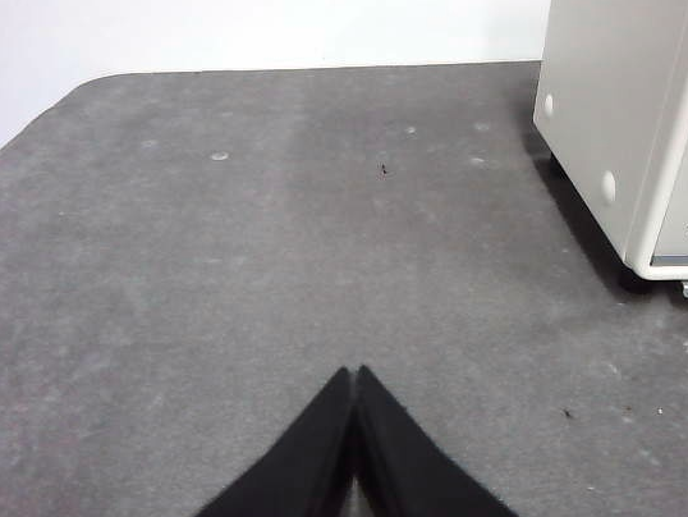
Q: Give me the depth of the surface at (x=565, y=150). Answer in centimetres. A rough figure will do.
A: 39 cm
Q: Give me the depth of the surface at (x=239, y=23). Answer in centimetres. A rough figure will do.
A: 67 cm
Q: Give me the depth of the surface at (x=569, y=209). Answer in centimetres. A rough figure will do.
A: 41 cm
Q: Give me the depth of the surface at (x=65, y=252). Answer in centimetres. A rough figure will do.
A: 39 cm
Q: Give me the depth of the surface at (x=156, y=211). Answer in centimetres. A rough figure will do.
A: 43 cm
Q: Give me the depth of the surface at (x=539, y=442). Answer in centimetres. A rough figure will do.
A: 25 cm
